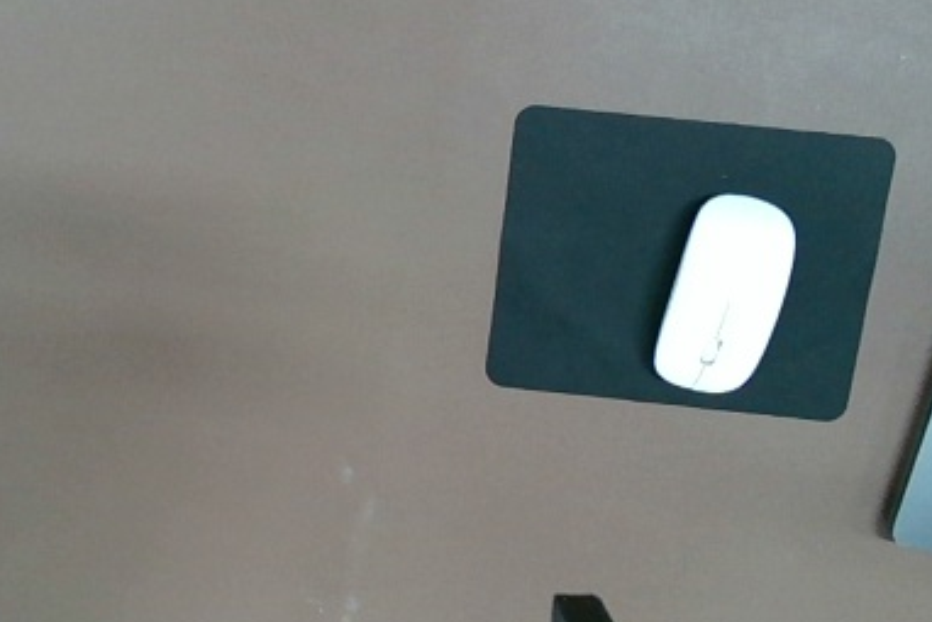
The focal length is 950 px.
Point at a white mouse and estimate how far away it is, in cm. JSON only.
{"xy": [733, 279], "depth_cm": 50.9}
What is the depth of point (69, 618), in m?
0.60
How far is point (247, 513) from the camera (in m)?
0.58
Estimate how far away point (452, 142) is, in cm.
53.0
